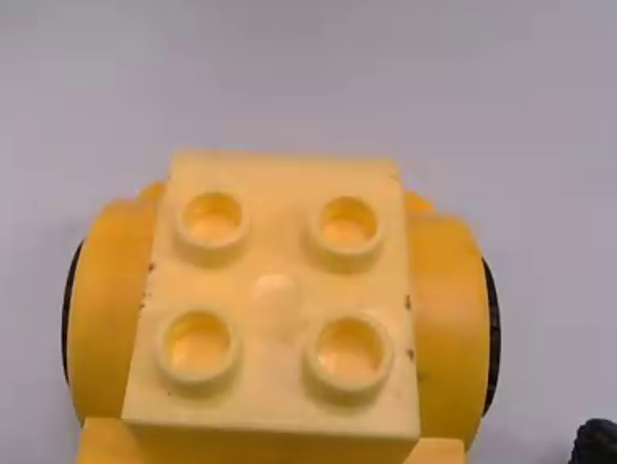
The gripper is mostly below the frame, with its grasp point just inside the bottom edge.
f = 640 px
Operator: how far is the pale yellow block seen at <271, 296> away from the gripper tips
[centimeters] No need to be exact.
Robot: 3 cm
